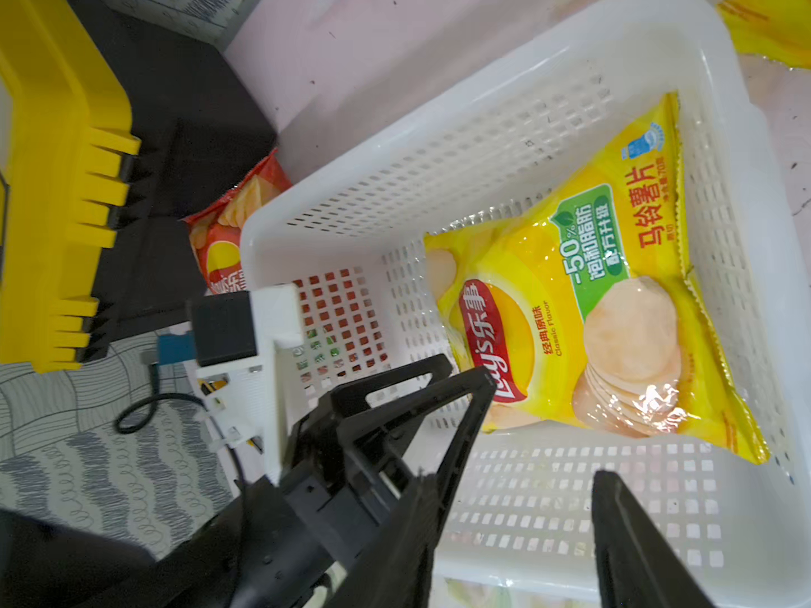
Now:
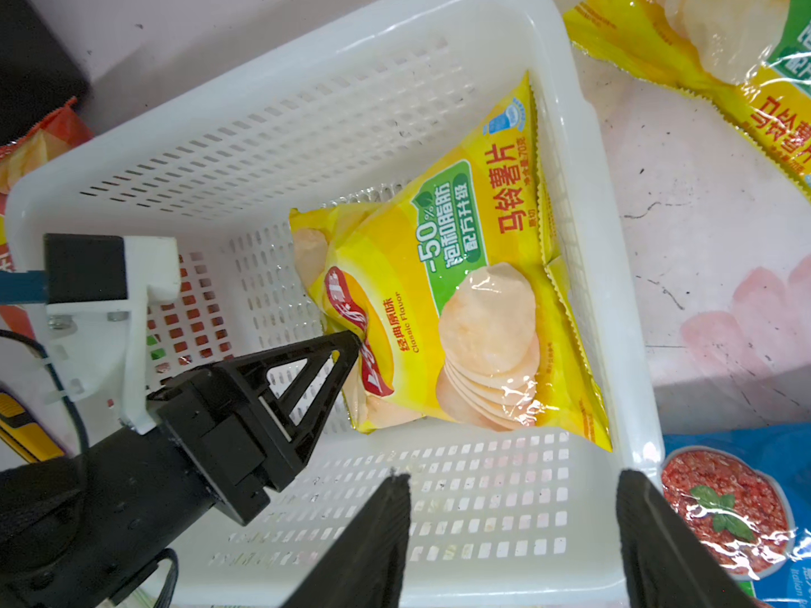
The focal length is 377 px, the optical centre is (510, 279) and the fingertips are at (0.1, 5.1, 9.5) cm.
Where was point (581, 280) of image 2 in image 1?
[728, 291]
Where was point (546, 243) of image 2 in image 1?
[685, 257]
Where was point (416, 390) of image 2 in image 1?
[553, 393]
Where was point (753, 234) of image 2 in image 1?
out of view
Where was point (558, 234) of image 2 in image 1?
[697, 248]
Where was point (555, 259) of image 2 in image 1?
[691, 272]
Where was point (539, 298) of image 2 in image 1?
[680, 309]
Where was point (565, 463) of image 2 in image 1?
[710, 475]
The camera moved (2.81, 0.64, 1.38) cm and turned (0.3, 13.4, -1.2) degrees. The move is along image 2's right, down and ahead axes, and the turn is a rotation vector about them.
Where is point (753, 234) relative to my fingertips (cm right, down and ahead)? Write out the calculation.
Same point in image 1: out of view, so can't triangulate
Depth by eye ≈ 23.2 cm
Right of the camera ≈ 15.0 cm
Down from the camera ≈ -2.5 cm
Offset = (right, down, depth) − fingertips = (15.0, -2.5, 23.2) − (0.1, 5.1, 9.5) = (14.9, -7.6, 13.7) cm
Would closing now pinch that exact spot? no
